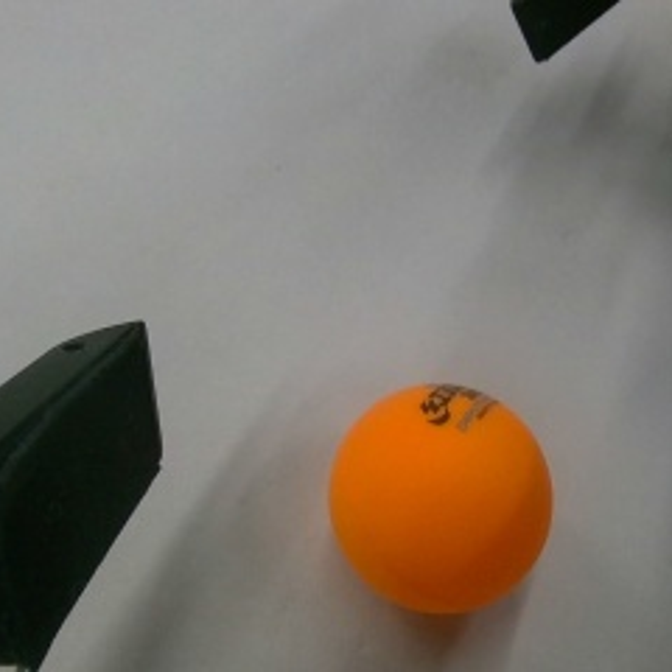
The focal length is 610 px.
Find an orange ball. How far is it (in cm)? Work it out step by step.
Pixel: (441, 480)
Edges: (441, 387), (441, 611)
Size in pixels = 611 − 387 = 224 px
Physical size ≈ 3.6 cm
Distance = focal length × physical size / size in pixels = 610 × 3.6 / 224 = 9.8 cm
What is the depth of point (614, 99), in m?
0.228
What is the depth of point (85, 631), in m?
0.106
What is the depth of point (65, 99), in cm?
17.9
